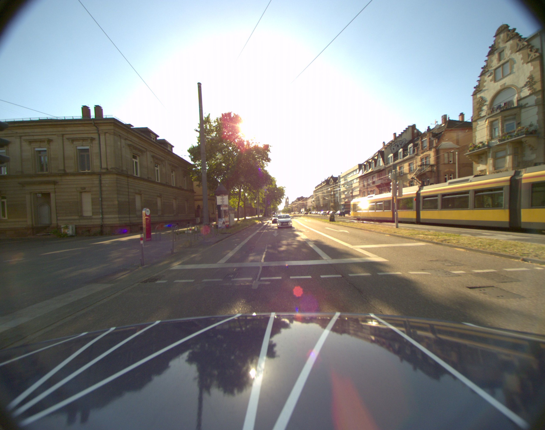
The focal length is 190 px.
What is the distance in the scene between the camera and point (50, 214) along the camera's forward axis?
17717 mm

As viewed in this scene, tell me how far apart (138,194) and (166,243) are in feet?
35.3

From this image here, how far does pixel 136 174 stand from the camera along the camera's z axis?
773 inches

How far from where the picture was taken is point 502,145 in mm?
21168

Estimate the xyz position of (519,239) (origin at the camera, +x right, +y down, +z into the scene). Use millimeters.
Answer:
(11292, 1010, 8798)

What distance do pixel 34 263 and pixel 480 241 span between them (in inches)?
693

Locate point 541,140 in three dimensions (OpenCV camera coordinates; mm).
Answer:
(26390, -7547, 18854)

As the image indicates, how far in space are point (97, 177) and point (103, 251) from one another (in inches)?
426

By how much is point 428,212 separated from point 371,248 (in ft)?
36.8

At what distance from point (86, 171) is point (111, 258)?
554 inches

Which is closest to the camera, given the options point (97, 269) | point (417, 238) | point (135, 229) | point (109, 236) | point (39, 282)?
point (39, 282)

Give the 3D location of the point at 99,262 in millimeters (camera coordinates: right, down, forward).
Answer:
(-6606, 1728, 7256)

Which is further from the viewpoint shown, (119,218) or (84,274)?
(119,218)

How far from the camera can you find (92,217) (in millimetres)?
16366

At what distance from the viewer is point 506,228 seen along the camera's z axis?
403 inches

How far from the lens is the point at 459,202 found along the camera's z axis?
50.3 feet

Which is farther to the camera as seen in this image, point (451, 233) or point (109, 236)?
point (109, 236)

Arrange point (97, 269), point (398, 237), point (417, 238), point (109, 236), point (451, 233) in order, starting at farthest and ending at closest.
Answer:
1. point (109, 236)
2. point (451, 233)
3. point (398, 237)
4. point (417, 238)
5. point (97, 269)

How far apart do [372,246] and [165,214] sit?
23.1 metres

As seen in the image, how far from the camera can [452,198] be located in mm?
13320

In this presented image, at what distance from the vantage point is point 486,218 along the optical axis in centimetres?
1118

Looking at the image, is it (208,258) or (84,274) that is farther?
(208,258)

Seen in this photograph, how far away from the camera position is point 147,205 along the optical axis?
2021 centimetres
